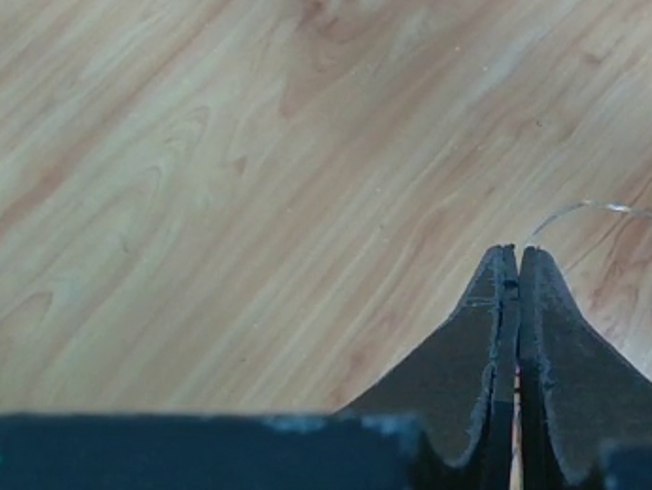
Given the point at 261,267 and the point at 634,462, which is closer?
the point at 634,462

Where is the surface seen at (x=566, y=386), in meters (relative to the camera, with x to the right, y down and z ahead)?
(0.025, 0.015, 0.084)

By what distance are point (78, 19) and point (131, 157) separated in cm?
6.3

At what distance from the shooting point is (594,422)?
0.241 ft

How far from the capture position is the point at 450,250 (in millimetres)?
360

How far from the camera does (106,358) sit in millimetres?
354

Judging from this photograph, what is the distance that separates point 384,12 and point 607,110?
0.114 m

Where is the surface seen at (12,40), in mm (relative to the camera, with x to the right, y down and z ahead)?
(-125, -85, 366)

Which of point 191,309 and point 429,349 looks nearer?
point 429,349

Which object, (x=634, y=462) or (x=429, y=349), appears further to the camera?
(x=429, y=349)

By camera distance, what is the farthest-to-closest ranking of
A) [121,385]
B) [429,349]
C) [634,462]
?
[121,385] → [429,349] → [634,462]

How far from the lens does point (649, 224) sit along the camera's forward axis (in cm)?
36.3

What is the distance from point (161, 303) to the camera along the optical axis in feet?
1.170

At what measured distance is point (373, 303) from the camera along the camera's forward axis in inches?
14.08

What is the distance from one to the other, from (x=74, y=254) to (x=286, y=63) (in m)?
0.115

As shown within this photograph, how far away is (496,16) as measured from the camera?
0.372 metres

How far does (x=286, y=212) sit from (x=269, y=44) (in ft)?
0.246

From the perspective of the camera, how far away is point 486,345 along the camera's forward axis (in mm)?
97

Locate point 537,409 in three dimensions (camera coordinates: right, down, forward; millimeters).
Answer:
(21, 16, 79)

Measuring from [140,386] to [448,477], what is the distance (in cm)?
32.1

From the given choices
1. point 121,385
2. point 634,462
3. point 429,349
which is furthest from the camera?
point 121,385

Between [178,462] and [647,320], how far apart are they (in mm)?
357

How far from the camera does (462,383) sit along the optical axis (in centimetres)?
8.7
